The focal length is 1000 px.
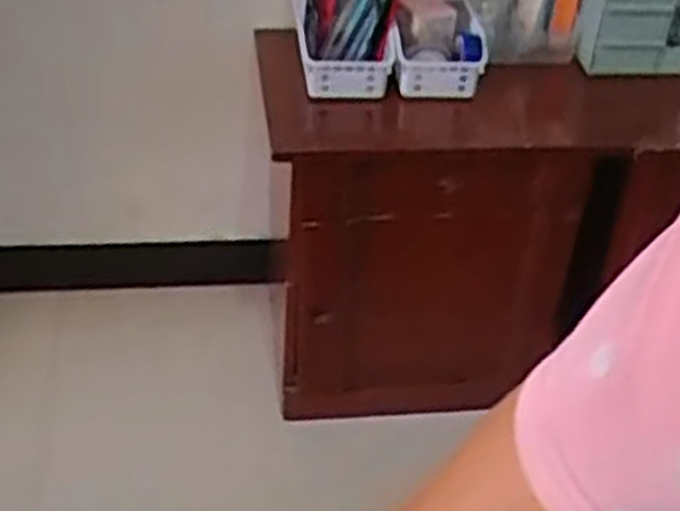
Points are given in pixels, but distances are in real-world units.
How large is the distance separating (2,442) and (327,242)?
600 millimetres

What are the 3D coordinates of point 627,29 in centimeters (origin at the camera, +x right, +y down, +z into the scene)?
(38.3, -30.1, 133.1)

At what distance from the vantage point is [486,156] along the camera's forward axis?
121.8 centimetres

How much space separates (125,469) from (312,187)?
56.0 cm

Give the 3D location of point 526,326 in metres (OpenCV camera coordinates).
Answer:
(0.247, 0.094, 1.317)

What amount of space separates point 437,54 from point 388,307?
33.4 centimetres

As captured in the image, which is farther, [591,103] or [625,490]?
[591,103]

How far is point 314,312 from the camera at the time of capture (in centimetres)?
133.4

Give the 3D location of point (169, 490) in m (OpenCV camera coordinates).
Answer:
(-0.245, 0.338, 1.438)

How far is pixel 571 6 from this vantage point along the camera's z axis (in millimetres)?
1352

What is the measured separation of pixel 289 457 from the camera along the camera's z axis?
4.729ft

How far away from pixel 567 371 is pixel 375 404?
3.578 feet

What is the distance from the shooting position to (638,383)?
13.35 inches

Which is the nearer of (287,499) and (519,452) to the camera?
(519,452)

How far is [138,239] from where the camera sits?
5.346 feet

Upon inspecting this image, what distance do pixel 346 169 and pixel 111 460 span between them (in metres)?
0.604

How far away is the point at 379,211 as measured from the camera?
4.063 feet

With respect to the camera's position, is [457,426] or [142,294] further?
[142,294]

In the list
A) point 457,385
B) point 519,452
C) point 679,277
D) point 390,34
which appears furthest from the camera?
point 457,385

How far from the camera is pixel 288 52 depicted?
137.8 cm

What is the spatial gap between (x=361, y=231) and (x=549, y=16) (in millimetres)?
404

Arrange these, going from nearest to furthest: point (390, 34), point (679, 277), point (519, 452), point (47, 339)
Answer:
point (679, 277), point (519, 452), point (390, 34), point (47, 339)

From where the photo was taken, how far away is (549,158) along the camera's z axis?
1201 millimetres
